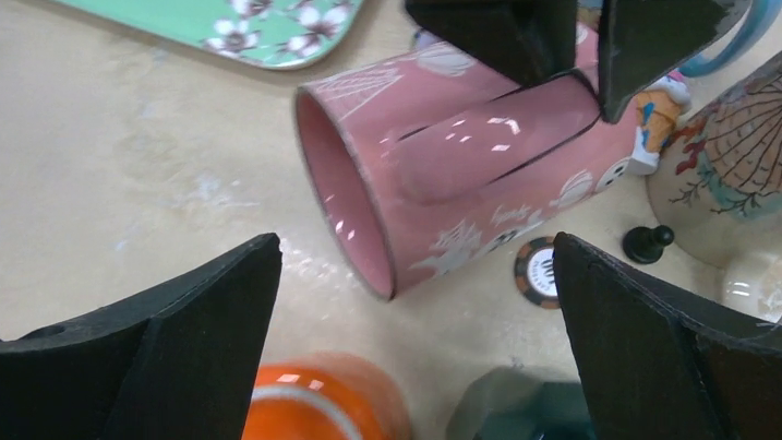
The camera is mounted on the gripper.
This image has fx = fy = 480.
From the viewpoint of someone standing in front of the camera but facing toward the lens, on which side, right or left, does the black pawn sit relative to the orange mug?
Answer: left
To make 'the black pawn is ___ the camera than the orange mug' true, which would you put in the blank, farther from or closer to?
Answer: farther from
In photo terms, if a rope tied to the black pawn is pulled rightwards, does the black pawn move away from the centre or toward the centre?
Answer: away from the centre
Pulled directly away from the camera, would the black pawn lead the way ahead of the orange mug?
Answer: yes
